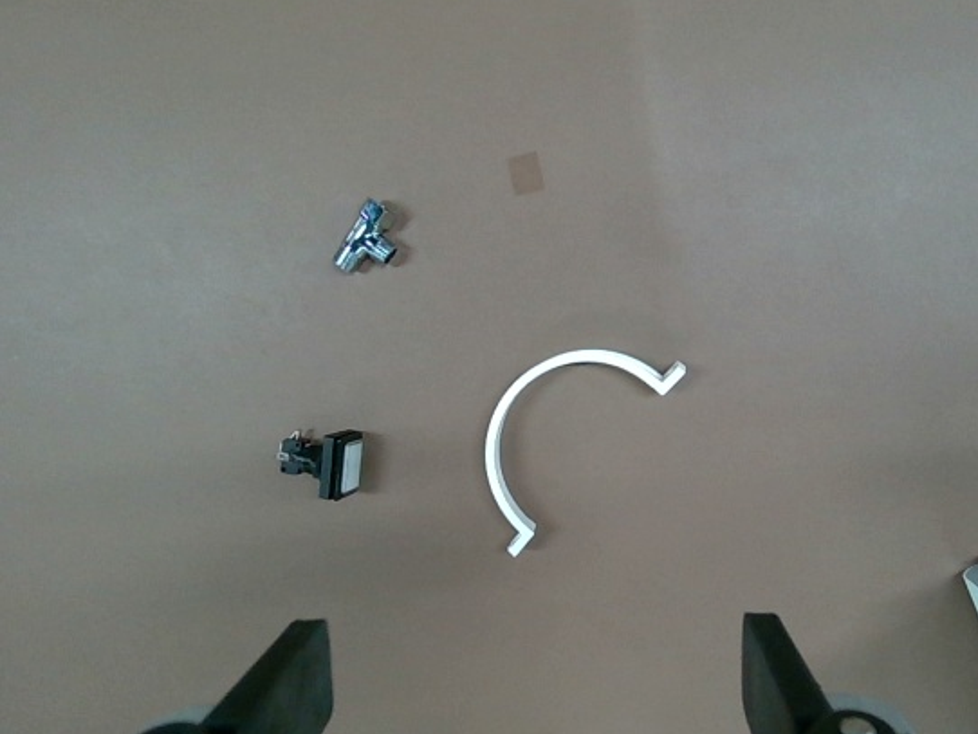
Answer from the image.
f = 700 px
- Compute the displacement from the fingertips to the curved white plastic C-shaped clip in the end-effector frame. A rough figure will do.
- 1 cm to the right / 4 cm up / 38 cm forward.
